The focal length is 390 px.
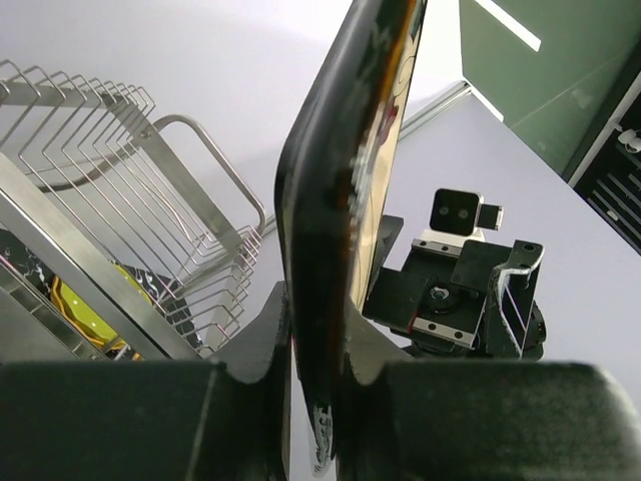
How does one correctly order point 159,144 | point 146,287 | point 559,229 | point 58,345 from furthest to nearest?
point 146,287
point 559,229
point 159,144
point 58,345

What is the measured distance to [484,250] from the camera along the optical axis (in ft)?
1.071

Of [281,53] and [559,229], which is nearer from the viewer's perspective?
[281,53]

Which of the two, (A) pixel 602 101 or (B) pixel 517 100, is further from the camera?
(A) pixel 602 101

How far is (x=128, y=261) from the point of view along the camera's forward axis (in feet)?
3.005

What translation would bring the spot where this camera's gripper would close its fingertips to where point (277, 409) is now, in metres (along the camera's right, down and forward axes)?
(-0.007, 0.016, -0.067)

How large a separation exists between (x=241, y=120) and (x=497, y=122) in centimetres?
61.8

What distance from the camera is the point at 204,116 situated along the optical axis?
68.9 centimetres

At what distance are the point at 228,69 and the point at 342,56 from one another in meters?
0.634

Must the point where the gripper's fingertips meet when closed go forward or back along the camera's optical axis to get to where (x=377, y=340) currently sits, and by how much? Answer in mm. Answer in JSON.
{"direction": "back", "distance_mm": 59}

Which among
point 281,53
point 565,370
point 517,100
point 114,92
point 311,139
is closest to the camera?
point 565,370

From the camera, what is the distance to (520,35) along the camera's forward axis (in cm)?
120.6

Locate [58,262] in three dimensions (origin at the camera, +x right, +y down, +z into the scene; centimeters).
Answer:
(-10.2, 0.7, 15.0)

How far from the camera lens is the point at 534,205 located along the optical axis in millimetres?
859

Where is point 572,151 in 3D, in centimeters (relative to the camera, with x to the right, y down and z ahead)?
(154.5, -57.0, 238.3)

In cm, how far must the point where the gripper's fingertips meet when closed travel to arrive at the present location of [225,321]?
25.5

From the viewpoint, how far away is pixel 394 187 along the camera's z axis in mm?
984

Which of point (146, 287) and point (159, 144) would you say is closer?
point (159, 144)

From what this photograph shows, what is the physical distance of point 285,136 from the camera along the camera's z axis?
832 mm

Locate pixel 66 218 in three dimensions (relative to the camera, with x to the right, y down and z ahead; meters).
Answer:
(-0.107, -0.011, 0.162)

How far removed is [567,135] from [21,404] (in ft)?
8.316

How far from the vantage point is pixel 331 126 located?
0.074 meters

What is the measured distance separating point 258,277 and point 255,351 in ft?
3.226

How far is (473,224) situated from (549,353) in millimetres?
563

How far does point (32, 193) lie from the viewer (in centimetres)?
15.3

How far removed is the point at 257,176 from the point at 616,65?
5.517 feet

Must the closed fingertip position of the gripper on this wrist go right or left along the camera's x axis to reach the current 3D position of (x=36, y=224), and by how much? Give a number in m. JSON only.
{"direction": "left", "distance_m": 0.106}
